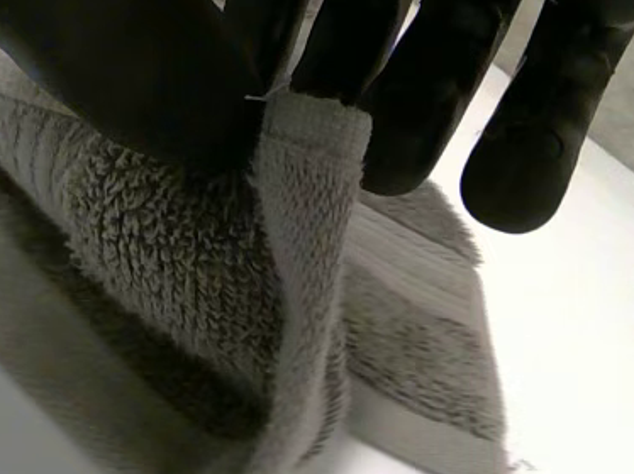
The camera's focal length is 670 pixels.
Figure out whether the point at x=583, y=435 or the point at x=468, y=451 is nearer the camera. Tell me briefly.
The point at x=468, y=451 is in front.

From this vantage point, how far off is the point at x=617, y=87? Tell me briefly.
Around 26.4 inches.

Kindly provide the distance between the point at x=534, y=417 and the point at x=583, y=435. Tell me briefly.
roughly 0.8 inches

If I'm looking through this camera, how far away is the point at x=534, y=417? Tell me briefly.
About 8.2 inches from the camera.

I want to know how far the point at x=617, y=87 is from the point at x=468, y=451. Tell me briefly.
23.5 inches

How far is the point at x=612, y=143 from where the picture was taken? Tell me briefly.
About 27.0 inches.

